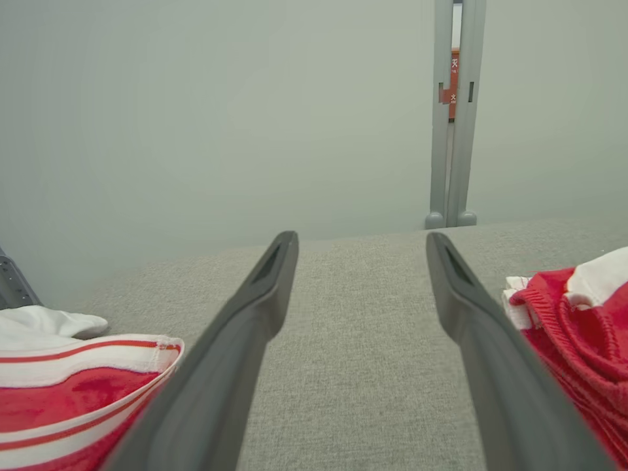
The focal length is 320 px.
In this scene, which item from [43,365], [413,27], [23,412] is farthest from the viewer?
[413,27]

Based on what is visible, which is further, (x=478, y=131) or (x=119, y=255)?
(x=119, y=255)

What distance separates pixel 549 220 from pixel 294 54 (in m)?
0.467

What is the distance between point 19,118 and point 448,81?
31.00 inches

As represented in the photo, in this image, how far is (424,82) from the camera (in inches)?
21.04

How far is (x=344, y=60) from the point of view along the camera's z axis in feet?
1.742

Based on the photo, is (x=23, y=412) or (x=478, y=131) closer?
(x=23, y=412)

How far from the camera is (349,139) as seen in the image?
23.40 inches

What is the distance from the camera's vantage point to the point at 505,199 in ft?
2.027

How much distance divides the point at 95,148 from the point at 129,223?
0.163 m

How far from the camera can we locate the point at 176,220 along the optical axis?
708mm

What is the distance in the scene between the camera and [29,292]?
2.750ft

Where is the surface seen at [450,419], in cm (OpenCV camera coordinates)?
(7.7, 10.4, 17.3)

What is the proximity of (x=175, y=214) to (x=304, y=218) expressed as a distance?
269 mm

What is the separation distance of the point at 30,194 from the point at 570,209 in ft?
3.705

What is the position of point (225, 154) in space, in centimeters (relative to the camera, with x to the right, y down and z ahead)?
(-16.7, -15.7, 62.9)

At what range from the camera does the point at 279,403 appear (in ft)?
0.666

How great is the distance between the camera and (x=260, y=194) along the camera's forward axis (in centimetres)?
66.5

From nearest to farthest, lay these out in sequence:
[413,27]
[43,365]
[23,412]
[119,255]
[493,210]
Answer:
[23,412]
[43,365]
[413,27]
[493,210]
[119,255]

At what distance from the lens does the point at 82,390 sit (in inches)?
7.47

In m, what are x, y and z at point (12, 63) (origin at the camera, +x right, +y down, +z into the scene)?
(-0.522, -0.298, 0.576)

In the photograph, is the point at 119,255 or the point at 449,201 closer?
the point at 449,201

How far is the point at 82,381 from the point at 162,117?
52.9 centimetres
